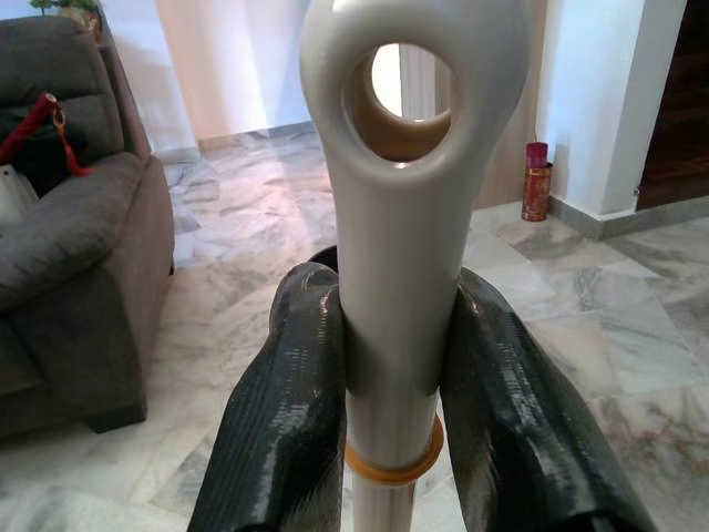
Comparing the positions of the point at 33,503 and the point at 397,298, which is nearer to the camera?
the point at 397,298

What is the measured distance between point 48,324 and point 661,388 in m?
1.390

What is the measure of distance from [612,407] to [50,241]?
4.150ft

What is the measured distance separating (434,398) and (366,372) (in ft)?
0.092

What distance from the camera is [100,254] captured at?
0.935 meters

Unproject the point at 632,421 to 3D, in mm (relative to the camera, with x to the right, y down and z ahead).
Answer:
(616, 351, 1007)

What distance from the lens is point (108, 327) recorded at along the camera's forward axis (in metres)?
0.981

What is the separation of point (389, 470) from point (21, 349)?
1.104 metres

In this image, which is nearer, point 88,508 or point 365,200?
point 365,200

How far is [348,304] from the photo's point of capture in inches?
3.06

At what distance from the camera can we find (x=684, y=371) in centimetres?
111.0

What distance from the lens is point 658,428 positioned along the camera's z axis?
3.243 ft

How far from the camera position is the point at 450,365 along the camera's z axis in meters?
0.086

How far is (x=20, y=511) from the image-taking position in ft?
3.216

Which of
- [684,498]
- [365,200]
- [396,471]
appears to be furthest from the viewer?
[684,498]

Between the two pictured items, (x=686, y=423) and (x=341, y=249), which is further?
(x=686, y=423)

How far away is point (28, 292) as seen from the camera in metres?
0.875

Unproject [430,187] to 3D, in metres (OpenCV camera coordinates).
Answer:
(0.010, -0.011, 0.064)

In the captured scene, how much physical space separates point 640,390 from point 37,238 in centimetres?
137.2

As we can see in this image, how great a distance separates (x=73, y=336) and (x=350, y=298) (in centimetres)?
108.7

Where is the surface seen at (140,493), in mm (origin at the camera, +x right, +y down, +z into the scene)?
(-474, 500, 984)

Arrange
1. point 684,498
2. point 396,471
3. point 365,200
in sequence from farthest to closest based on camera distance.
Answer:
1. point 684,498
2. point 396,471
3. point 365,200

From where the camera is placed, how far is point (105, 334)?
0.984 m
